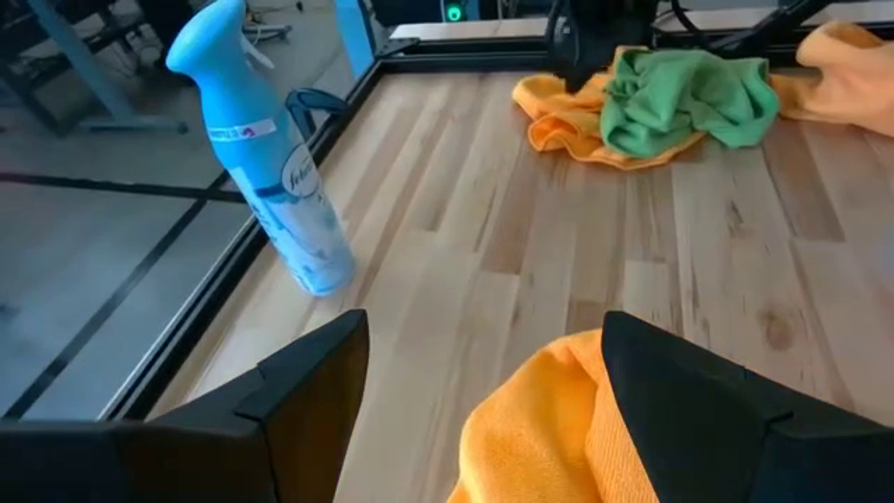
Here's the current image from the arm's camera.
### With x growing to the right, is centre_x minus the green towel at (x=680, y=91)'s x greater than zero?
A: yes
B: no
B

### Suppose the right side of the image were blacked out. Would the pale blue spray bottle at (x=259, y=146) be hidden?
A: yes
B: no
B

